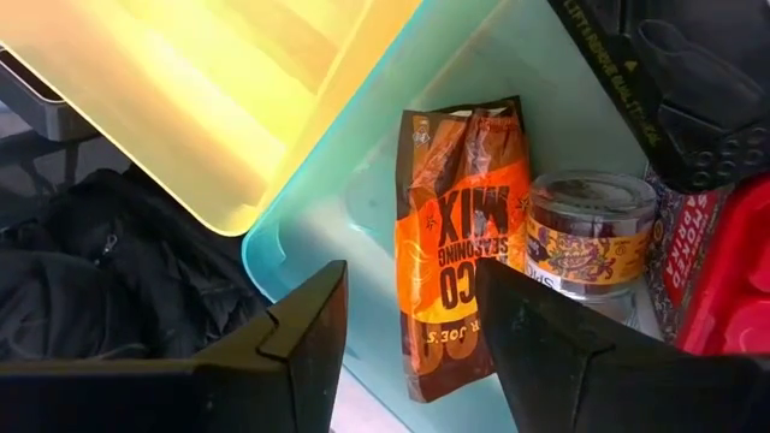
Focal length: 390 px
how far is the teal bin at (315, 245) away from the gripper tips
13cm away.
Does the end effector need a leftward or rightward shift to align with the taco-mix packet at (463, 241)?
My answer: right.
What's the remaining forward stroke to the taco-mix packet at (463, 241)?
Estimated 3cm.
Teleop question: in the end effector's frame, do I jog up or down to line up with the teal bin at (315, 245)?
Move down.
